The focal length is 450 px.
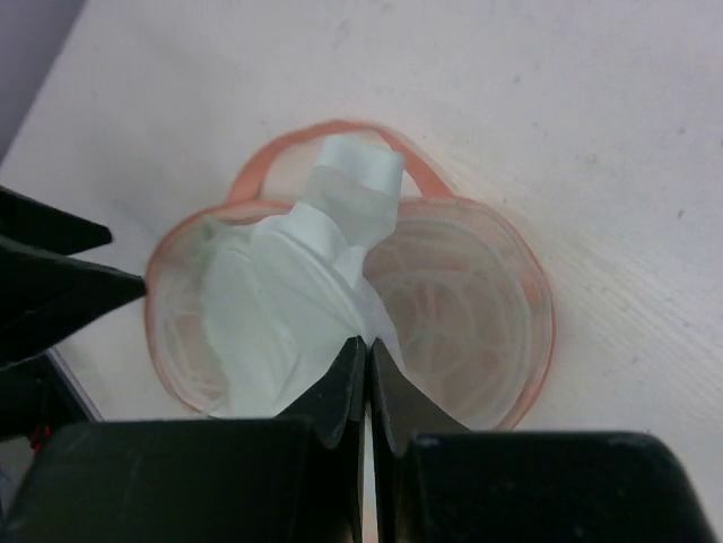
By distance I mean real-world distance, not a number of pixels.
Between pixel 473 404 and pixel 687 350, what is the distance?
126mm

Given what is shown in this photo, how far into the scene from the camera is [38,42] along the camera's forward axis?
19.28 inches

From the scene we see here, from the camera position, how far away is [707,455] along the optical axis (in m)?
0.24

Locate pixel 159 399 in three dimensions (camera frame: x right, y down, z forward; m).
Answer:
(-0.190, 0.109, 0.398)

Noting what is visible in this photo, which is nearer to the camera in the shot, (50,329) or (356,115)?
(50,329)

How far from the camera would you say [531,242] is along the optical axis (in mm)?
281

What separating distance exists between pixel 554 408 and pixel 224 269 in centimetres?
25.0

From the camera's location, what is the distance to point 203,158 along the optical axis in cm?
38.5

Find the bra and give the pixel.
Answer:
[282, 289]

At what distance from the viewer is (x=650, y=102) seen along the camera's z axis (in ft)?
0.84

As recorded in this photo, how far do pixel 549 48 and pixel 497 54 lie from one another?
0.03 metres

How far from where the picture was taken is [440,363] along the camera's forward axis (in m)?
0.30

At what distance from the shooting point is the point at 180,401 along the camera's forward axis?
384 millimetres

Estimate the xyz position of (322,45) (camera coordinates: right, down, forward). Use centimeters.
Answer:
(-3.7, -18.0, 34.2)

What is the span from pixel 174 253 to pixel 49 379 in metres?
0.21

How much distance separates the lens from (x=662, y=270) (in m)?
0.25

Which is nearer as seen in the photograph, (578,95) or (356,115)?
(578,95)
